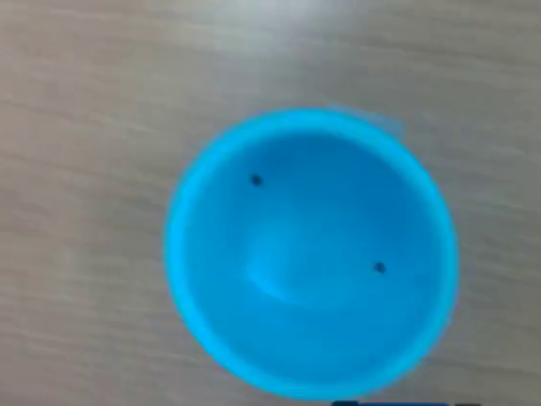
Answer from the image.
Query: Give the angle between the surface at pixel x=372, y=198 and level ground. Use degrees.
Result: ~16°
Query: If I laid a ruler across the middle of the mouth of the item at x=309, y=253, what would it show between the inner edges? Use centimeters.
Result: ~9 centimeters
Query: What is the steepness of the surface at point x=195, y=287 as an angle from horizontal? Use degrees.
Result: ~87°
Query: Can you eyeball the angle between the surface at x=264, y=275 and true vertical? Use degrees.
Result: ~82°
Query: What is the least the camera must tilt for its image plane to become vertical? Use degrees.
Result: ~77°
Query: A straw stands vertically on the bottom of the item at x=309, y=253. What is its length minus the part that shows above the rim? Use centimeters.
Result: ~7 centimeters
